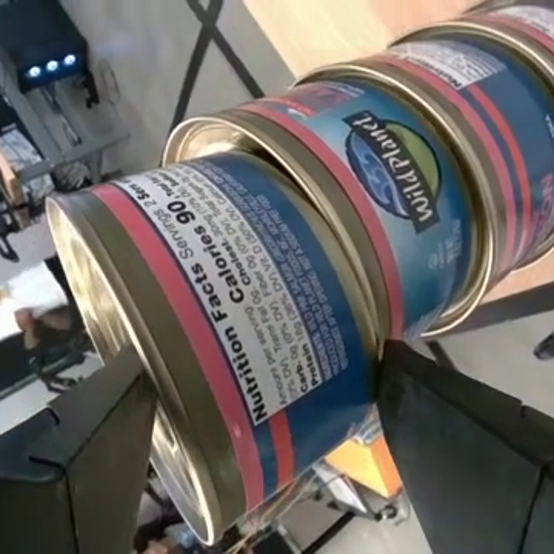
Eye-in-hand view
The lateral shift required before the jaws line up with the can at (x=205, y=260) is 1.2 centimetres left.
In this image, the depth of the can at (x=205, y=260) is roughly 8.7 centimetres.
